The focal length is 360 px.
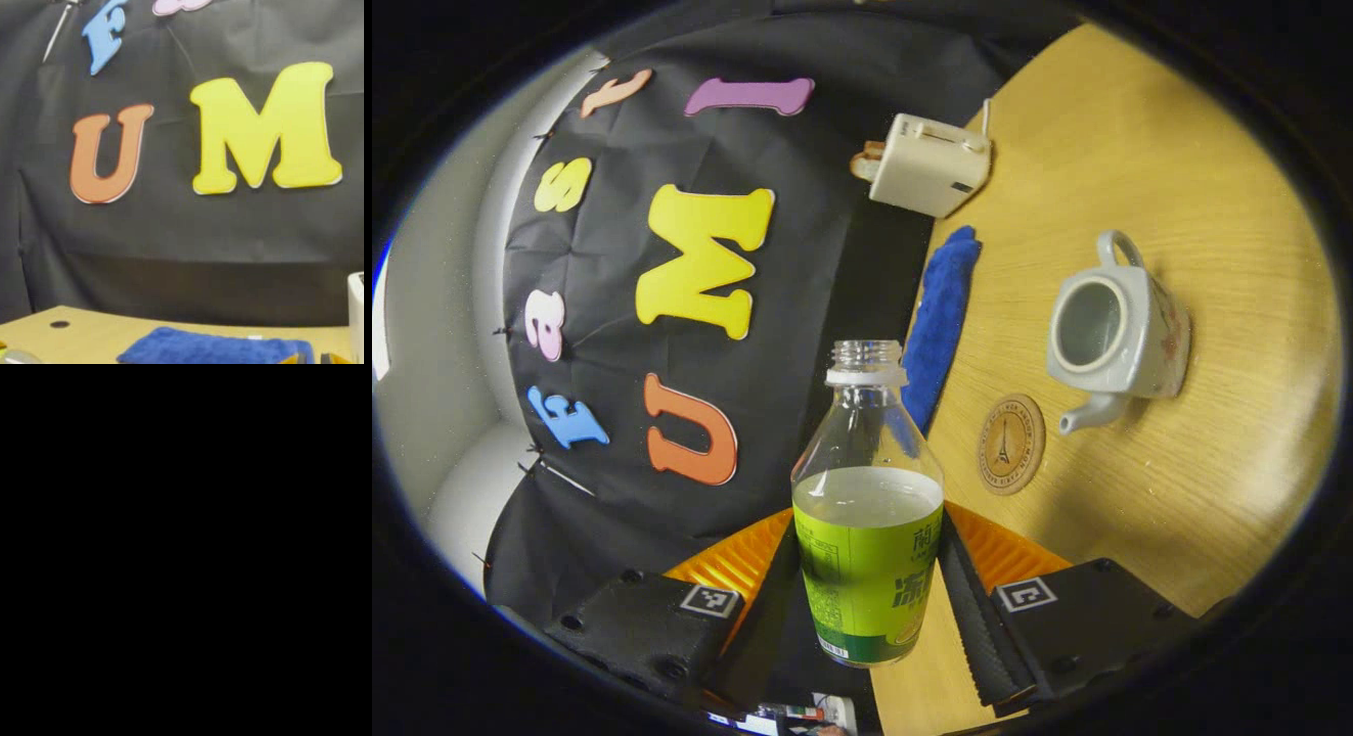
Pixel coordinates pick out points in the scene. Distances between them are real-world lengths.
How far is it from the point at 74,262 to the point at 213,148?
2.023ft

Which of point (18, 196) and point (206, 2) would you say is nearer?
point (206, 2)

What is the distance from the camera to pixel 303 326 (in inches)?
27.90

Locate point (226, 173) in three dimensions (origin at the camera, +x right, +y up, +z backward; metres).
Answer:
(0.100, 0.023, -0.802)

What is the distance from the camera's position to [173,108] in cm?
91.4

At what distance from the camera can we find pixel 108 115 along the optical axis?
1046 millimetres

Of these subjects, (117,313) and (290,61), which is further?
(117,313)

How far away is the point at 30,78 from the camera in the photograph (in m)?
1.303

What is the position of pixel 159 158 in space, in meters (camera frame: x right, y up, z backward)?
(-0.060, 0.070, -0.913)

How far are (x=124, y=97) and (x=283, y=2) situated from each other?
52.1 cm

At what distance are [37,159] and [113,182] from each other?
0.418 m

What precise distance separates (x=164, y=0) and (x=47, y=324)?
1.141 meters

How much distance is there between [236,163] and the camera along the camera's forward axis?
0.790m

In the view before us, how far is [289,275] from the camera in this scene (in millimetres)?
701

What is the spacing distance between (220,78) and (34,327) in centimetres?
90.4

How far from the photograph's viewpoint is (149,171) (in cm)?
92.5

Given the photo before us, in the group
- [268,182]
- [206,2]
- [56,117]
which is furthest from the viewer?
[56,117]

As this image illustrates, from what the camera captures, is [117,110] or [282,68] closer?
[282,68]

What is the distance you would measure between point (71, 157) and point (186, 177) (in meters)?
0.467

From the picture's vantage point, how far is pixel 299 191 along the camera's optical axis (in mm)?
698

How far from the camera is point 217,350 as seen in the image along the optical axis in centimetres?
62.4

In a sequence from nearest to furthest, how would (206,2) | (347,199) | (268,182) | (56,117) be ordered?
(347,199), (268,182), (206,2), (56,117)

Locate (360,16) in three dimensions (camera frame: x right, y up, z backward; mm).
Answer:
(359, 449, -664)
